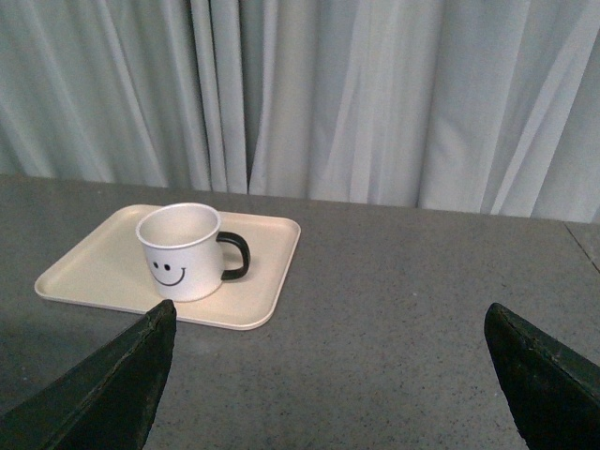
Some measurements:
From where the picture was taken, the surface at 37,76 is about 64.9 centimeters away.
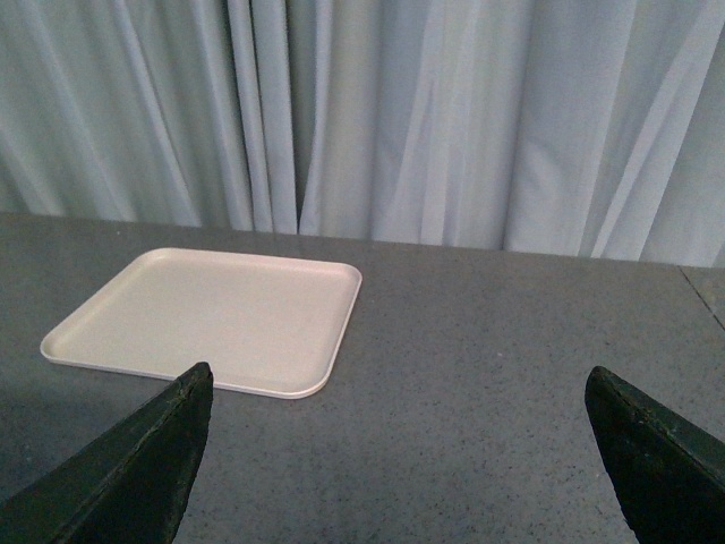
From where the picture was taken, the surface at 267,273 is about 60.0 centimeters away.
